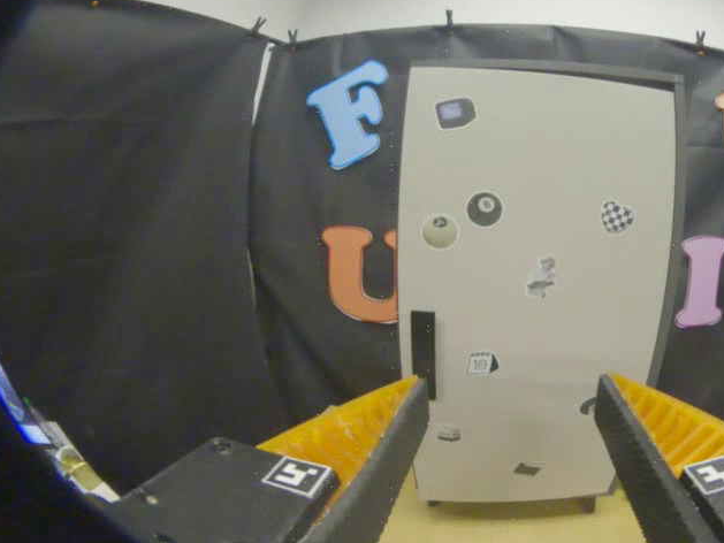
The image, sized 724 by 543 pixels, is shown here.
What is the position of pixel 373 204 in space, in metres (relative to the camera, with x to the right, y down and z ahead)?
(0.028, -0.225, 1.103)

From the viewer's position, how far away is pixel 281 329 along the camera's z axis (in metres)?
1.293

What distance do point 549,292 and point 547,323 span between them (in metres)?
0.049

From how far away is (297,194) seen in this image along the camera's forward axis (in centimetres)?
121.9

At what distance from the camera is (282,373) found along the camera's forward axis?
1313 millimetres

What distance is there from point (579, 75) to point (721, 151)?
2.513 ft

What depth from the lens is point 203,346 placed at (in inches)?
42.42

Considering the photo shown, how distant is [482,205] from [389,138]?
2.391 feet

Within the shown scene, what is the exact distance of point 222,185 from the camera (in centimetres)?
114.1

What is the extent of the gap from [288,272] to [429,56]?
2.939ft

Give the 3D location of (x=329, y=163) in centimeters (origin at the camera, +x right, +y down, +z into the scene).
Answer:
(-11.9, -38.0, 115.9)

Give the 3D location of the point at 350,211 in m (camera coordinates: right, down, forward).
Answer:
(-0.040, -0.205, 1.138)

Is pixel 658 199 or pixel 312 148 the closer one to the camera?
pixel 658 199

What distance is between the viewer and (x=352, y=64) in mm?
1101

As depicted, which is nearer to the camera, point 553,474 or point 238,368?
point 553,474

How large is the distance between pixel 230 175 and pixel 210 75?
1.276 ft

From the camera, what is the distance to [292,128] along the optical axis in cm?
121.6

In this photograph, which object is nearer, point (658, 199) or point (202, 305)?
point (658, 199)

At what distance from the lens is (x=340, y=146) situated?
1134 millimetres

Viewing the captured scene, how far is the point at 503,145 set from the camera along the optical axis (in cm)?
40.8

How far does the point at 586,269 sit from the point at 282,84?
1.251 m
